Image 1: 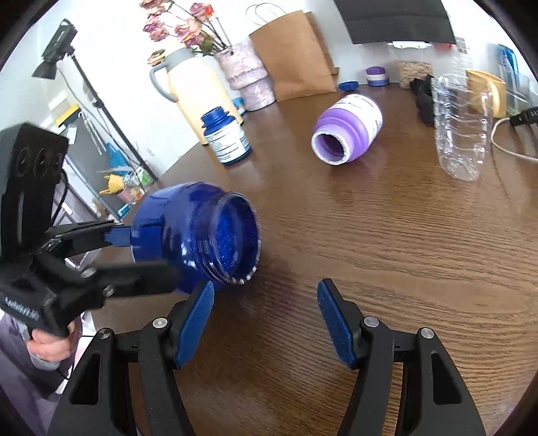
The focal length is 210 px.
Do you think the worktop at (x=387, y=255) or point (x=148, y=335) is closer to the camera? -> point (x=148, y=335)
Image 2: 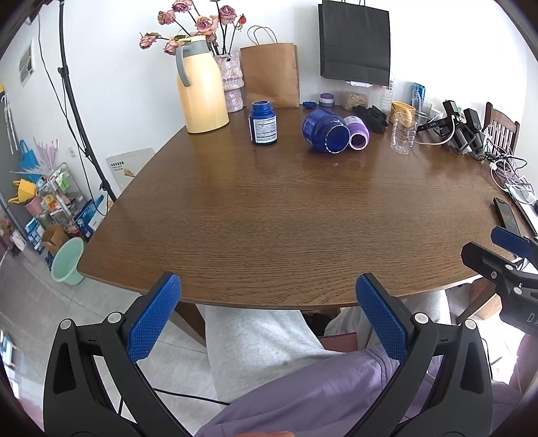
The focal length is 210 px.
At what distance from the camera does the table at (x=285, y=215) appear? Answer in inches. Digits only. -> 11.5
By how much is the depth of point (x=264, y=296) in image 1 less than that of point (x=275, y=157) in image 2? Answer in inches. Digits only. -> 10.5
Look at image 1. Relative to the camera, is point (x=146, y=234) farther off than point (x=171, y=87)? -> no
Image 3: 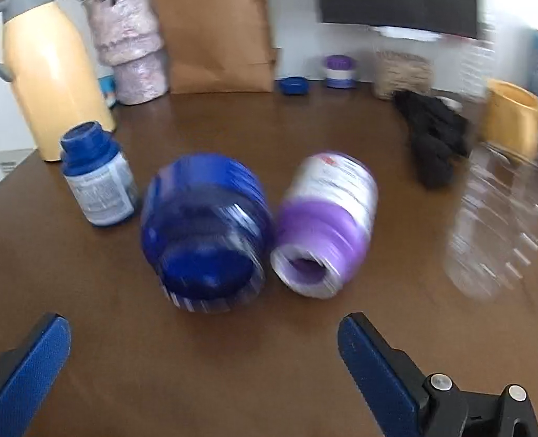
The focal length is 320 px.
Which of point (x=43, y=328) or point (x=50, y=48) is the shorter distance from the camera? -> point (x=43, y=328)
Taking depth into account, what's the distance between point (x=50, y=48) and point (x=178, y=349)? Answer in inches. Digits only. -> 16.9
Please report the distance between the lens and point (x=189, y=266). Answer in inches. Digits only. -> 7.1
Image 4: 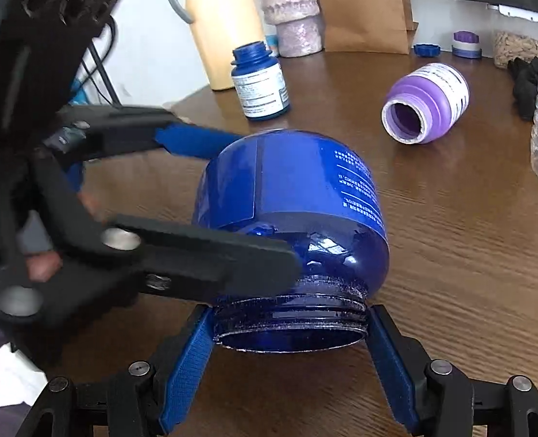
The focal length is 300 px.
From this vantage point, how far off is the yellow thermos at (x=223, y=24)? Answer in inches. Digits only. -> 18.1
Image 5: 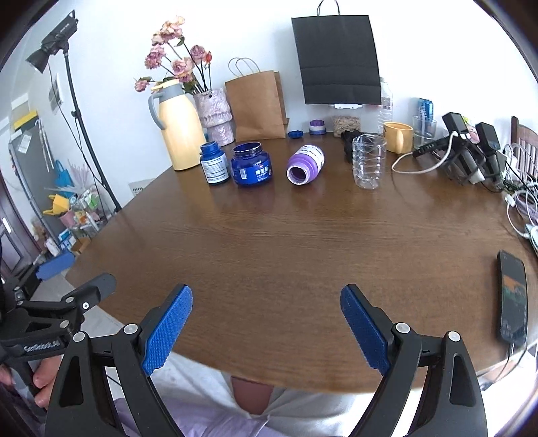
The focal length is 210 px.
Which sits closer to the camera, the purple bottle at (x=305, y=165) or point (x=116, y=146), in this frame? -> purple bottle at (x=305, y=165)
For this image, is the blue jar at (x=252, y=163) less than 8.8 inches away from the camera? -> no
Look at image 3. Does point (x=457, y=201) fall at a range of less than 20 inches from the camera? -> yes
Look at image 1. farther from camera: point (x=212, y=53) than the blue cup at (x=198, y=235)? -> yes
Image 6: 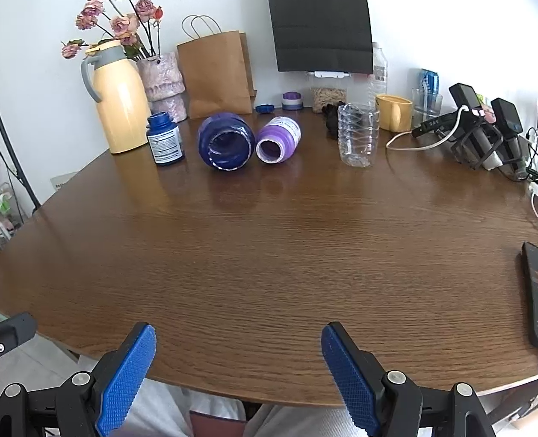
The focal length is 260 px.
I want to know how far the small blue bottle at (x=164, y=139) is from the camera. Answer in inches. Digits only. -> 17.2
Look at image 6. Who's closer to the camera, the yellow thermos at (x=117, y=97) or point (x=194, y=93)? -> yellow thermos at (x=117, y=97)
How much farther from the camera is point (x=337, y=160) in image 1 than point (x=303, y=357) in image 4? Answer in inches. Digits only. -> 2.3
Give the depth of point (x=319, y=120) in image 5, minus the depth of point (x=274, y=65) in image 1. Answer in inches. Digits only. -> 7.4
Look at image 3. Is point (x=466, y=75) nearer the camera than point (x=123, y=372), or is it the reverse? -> point (x=123, y=372)
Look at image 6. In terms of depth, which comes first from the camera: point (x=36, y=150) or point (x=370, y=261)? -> point (x=370, y=261)
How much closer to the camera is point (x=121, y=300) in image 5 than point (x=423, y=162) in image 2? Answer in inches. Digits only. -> 5.6
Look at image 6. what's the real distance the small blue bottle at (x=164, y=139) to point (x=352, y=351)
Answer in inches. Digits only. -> 18.0
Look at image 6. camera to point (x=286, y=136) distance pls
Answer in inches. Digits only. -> 15.5
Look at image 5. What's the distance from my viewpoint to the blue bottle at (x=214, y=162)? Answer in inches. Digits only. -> 17.5
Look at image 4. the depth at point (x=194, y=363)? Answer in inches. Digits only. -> 3.4
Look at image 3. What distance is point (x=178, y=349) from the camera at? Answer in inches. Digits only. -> 7.8
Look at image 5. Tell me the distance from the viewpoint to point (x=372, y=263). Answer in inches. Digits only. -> 9.1
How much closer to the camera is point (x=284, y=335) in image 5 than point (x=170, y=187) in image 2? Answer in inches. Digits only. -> 7.3
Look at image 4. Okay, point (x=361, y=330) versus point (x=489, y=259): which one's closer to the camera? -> point (x=361, y=330)
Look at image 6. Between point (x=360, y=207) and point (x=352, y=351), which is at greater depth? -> point (x=360, y=207)
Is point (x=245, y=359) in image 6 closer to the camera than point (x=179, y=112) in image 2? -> yes
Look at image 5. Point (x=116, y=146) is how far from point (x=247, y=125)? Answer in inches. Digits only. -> 39.0
